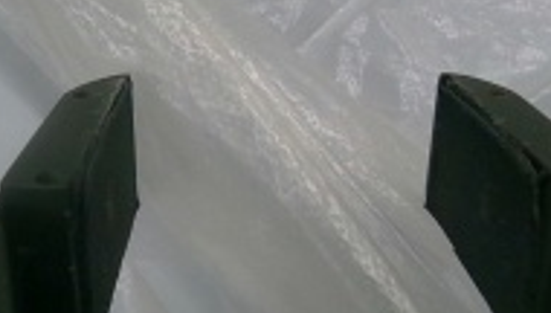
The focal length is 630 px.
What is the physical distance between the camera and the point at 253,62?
160 mm

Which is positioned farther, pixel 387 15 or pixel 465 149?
pixel 387 15

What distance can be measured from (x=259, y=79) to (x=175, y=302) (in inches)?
2.22

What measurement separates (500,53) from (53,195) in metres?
0.125

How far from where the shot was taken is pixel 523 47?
15.9cm

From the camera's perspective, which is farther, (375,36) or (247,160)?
(375,36)

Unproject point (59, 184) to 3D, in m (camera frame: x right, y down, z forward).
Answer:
(-0.024, 0.003, 0.069)

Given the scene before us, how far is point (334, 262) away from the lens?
0.126m

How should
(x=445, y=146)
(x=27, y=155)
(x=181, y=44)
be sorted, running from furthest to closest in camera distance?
1. (x=181, y=44)
2. (x=445, y=146)
3. (x=27, y=155)

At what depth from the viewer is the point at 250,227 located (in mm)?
139

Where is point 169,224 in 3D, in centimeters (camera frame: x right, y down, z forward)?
(-2.6, 1.6, 15.4)

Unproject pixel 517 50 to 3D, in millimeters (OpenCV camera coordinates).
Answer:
(61, -27, 159)

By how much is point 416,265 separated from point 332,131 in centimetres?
3.9

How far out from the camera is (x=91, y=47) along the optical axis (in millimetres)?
156

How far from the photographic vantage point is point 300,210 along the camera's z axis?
0.132 meters

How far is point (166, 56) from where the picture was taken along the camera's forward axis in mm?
149

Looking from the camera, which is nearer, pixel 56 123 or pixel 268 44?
pixel 56 123

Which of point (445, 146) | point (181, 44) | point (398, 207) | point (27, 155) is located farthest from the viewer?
point (181, 44)

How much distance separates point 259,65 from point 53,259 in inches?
3.94

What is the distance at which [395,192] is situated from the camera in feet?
0.435

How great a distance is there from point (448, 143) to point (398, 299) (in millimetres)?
36

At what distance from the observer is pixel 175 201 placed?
0.497 feet

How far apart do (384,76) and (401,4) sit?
2.3 cm
